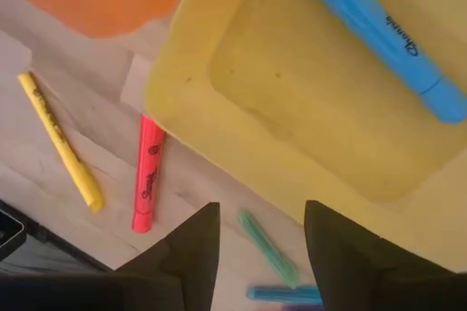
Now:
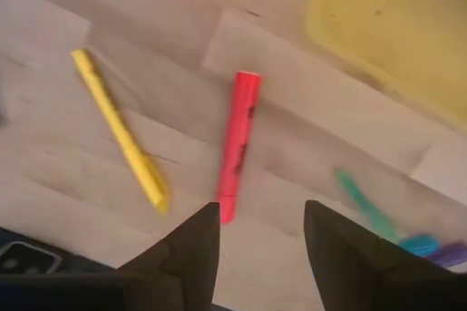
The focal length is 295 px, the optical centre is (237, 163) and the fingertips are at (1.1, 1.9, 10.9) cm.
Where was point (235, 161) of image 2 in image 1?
[143, 187]
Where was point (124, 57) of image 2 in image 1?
[59, 83]
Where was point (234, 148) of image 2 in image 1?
[142, 176]
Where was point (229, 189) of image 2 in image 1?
[140, 207]
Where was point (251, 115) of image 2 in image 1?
[156, 151]
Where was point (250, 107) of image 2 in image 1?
[153, 145]
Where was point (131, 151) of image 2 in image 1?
[67, 160]
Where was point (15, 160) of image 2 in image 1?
out of view
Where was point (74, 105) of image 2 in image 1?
[27, 115]
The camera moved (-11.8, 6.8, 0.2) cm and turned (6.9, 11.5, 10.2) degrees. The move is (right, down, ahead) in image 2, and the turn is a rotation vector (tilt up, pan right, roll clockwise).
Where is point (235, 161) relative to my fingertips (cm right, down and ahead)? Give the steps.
Match in image 1: (143, 187)
Lens distortion: small
Without the rotation = (143, 187) rotated by (-6.9, -11.5, -10.2) degrees = (80, 251)
Disparity in x = 80 - 235 = -155 px
Pixels from centre = 80 - 237 = -157 px
Depth = (focal length * move right - pixels from centre * move ahead) / disparity = (295 * (-11.8) - (-157) * 0.2) / (-155) = (-3481 - (-31.4)) / (-155) = -3449.6 / (-155) = 22.3 cm
Right of the camera = (x - centre x) * depth / focal length = (235 - 237) * 22.3 / 295 = -0.2 cm
Down from the camera = (y - centre y) * depth / focal length = (161 - 163) * 22.3 / 295 = -0.2 cm
From the fingertips = (right, down, depth) - fingertips = (-0.2, -0.2, 22.3) - (1.1, 1.9, 10.9) = (-1.3, -2.1, 11.4) cm
Would closing now pinch that exact spot? no
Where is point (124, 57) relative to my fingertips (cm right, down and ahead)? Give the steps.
Match in image 1: (59, 83)
Lens distortion: small
Without the rotation = (59, 83) rotated by (-6.9, -11.5, -10.2) degrees = (-40, 153)
Disparity in x = -40 - 124 = -164 px
Pixels from centre = -40 - 237 = -277 px
Depth = (focal length * move right - pixels from centre * move ahead) / disparity = (295 * (-11.8) - (-277) * 0.2) / (-164) = (-3481 - (-55.4)) / (-164) = -3425.6 / (-164) = 20.9 cm
Right of the camera = (x - centre x) * depth / focal length = (124 - 237) * 20.9 / 295 = -8.0 cm
Down from the camera = (y - centre y) * depth / focal length = (57 - 163) * 20.9 / 295 = -7.5 cm
From the fingertips = (right, down, depth) - fingertips = (-8.0, -7.5, 20.9) - (1.1, 1.9, 10.9) = (-9.1, -9.4, 10.0) cm
Would closing now pinch that exact spot? no
